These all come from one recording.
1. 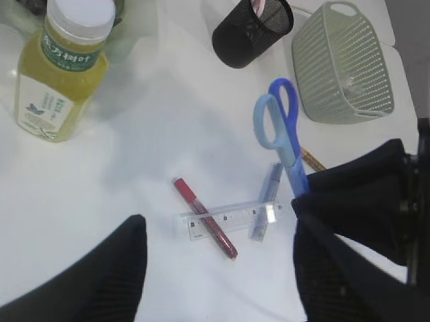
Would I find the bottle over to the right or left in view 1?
left
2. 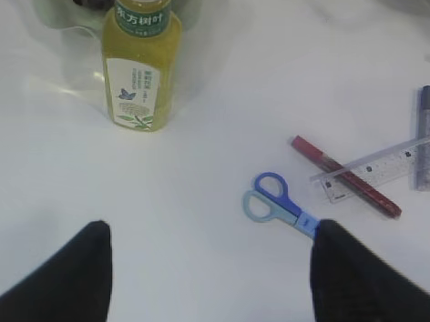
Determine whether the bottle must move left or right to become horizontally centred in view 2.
right
